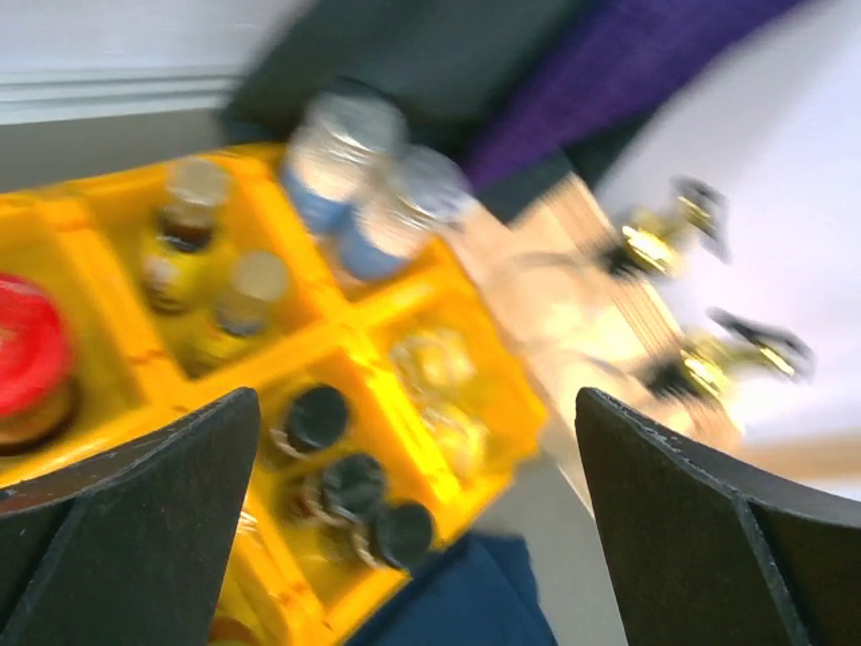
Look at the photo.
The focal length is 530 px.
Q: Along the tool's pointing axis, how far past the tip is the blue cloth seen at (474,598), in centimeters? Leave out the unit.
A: 1.9
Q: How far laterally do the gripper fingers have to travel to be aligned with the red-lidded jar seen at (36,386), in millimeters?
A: left by 161
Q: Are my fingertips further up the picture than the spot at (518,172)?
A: no
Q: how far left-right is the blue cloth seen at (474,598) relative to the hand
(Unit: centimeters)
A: right by 3.7
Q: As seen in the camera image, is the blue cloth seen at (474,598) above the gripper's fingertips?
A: no
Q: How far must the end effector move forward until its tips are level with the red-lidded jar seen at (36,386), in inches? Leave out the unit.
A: 1.6
